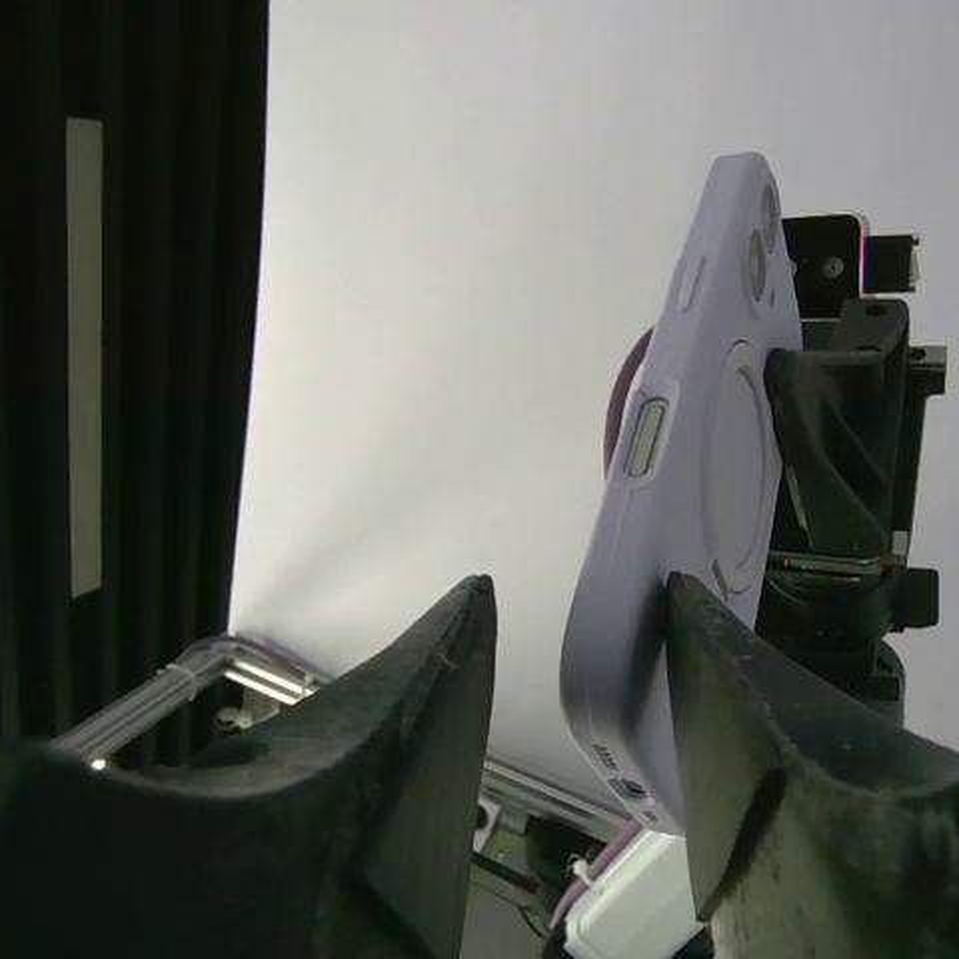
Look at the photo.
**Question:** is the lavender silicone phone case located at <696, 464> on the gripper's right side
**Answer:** yes

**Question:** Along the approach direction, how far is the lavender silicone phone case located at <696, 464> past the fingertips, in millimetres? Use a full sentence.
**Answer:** The fingertips would come level with the lavender silicone phone case located at <696, 464> after a forward move of 32 millimetres.

